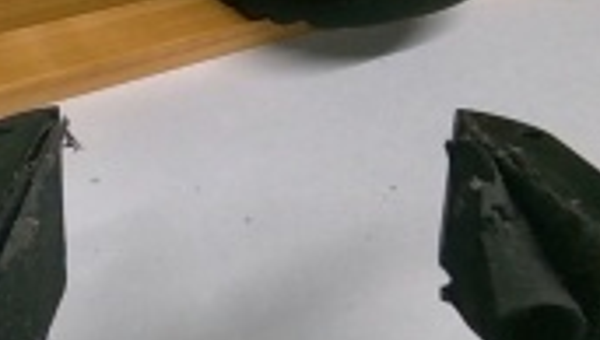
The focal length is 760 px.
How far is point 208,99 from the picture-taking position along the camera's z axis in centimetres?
20.6

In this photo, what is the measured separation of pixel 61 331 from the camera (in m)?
0.15

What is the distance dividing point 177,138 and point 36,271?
0.11 m

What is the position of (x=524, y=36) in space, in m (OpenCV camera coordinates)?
(0.072, -0.044, 0.258)

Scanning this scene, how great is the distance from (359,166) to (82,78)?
7.6 centimetres

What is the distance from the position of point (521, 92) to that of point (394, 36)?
0.04m

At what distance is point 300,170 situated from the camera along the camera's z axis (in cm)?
19.7

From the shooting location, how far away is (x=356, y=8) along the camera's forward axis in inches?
8.24

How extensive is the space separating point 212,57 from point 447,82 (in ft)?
0.23

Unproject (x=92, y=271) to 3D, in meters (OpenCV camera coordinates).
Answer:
(-0.045, 0.022, 0.163)

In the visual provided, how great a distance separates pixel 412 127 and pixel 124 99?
0.08 meters

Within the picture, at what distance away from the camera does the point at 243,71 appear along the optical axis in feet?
0.71

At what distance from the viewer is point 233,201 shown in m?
0.18

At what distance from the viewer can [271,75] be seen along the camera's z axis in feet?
0.72

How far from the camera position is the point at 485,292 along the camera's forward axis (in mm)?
90

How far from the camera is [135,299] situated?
6.33 inches

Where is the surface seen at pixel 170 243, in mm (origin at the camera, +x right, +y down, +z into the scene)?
(-30, 17, 172)

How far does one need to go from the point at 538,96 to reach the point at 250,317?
12.1 centimetres
